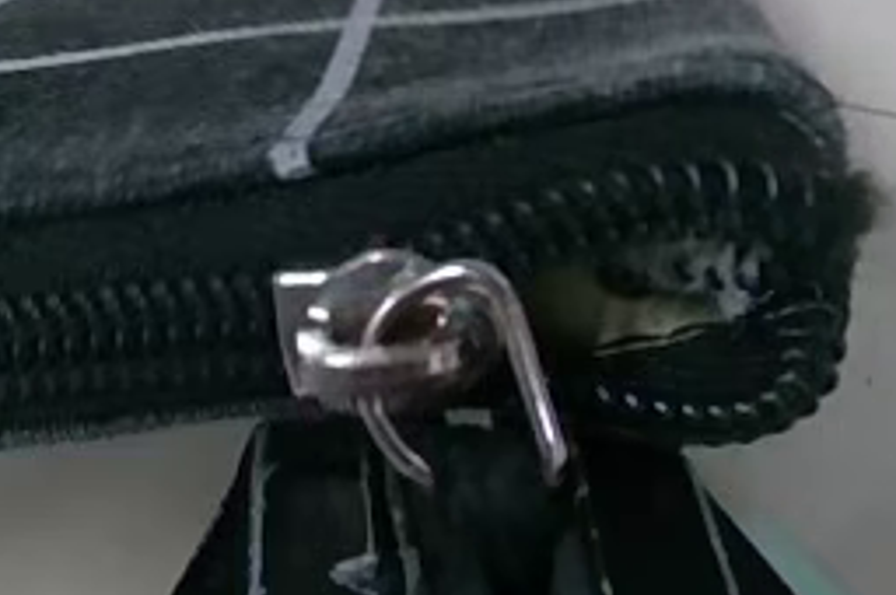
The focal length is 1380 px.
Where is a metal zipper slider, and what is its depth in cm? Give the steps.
Location: (393, 330)
Endpoints: (287, 370), (542, 363)
Size in the image = √((542 − 287)² + (370 − 363)²) = 255 px
Actual size ≈ 1.3 cm
Depth = focal length × actual size / size in the image = 1380 × 1.3 / 255 = 7.0 cm
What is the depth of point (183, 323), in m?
0.07
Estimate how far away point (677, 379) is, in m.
0.07
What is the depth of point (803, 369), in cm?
7.4
